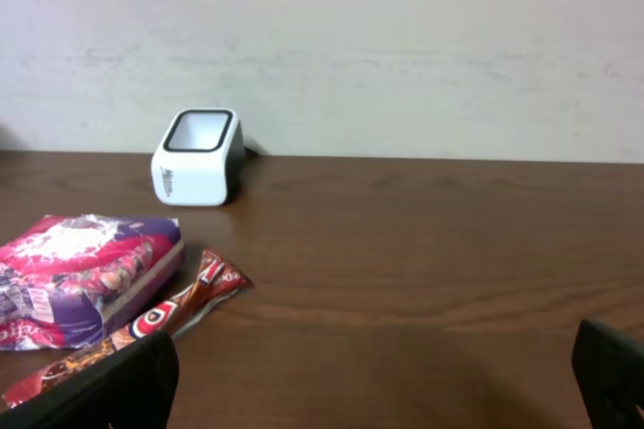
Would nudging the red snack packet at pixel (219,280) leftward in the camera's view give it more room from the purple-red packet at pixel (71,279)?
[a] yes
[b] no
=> [b] no
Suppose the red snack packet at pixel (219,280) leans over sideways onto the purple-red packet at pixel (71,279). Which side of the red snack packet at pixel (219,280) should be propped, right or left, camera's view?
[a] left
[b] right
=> [a] left
